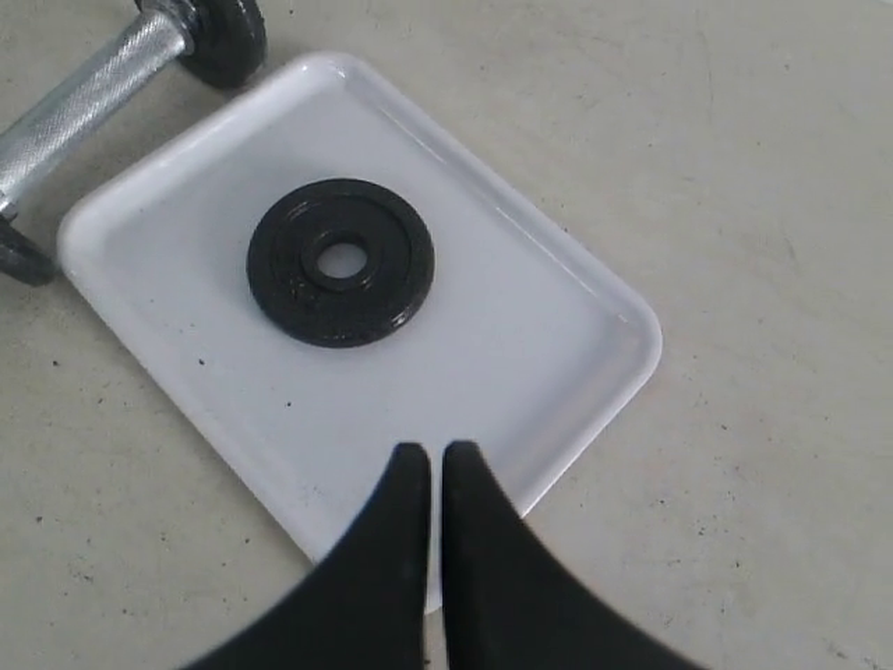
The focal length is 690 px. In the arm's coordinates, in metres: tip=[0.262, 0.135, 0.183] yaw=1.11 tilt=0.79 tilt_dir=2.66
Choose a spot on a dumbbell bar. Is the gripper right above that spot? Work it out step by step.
Dumbbell bar: at (215, 35)
Going straight down, the gripper lands at: (419, 572)
Error right in the image ≈ -0.113 m
Error up in the image ≈ 0.252 m
Image right, in the arm's axes = (cos(yaw), sin(yaw)) = (cos(1.11), sin(1.11)) = (0.445, 0.896)
Image up, in the arm's axes = (-sin(yaw), cos(yaw)) = (-0.896, 0.445)
Move = error right * image right + error up * image up = -0.113 * (0.445, 0.896) + 0.252 * (-0.896, 0.445) = (-0.276, 0.011) m
Goal = tip + move = (0.262, 0.135) + (-0.276, 0.011) = (-0.014, 0.146) m
Length of the move = sqrt((-0.276)^2 + 0.011^2) = 0.276 m
Lined up (within 0.02 m)? 0.276 >= 0.02, so no
